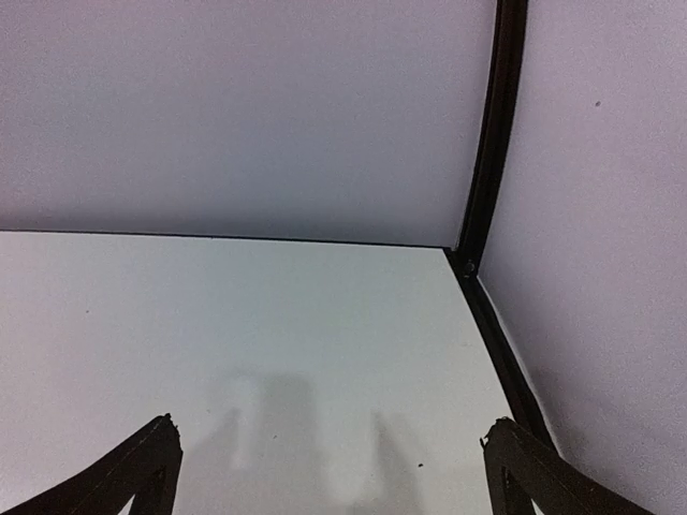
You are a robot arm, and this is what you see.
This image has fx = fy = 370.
**Question:** Work out how far the point at (x=595, y=156) is from the camera's viewpoint. Roughly is fine. Use a full sentence.
**Answer:** The depth of the point at (x=595, y=156) is 248 mm.

**Question:** Let me check the distance from the point at (x=496, y=137) to the point at (x=127, y=335). Roughly is fine. Use a full sentence.
**Answer:** Taking depth into account, the point at (x=496, y=137) and the point at (x=127, y=335) are 465 mm apart.

**Question:** Is the point at (x=158, y=452) further back in the scene than the point at (x=496, y=137)?
**Answer:** no

**Question:** Tell me the distance from the camera to the point at (x=127, y=335). Roughly is fine. Use a full sentence.
**Answer:** The point at (x=127, y=335) sits 305 mm from the camera.

**Question:** Camera-to-point at (x=392, y=334) range? Roughly is fine. Use a full sentence.
**Answer:** The point at (x=392, y=334) has a depth from the camera of 332 mm.

**Question:** What is the depth value of the point at (x=288, y=289)? Roughly is fine. Use a full sentence.
**Answer:** Relative to the camera, the point at (x=288, y=289) sits at a depth of 388 mm.

